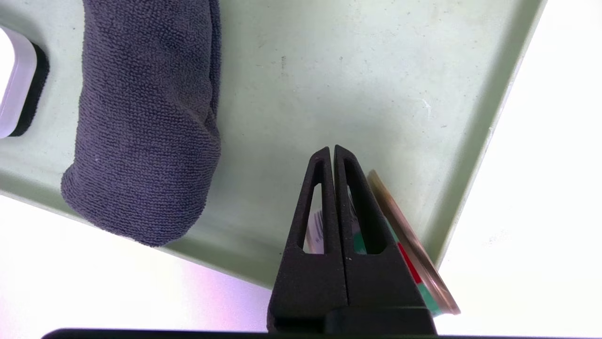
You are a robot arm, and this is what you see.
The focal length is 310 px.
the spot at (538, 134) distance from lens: 163 mm.
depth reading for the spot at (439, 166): 166 mm.
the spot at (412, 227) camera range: 169 mm.
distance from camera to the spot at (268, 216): 174 mm.
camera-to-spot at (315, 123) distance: 168 mm.
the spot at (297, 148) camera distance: 170 mm.
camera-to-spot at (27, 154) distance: 173 mm.
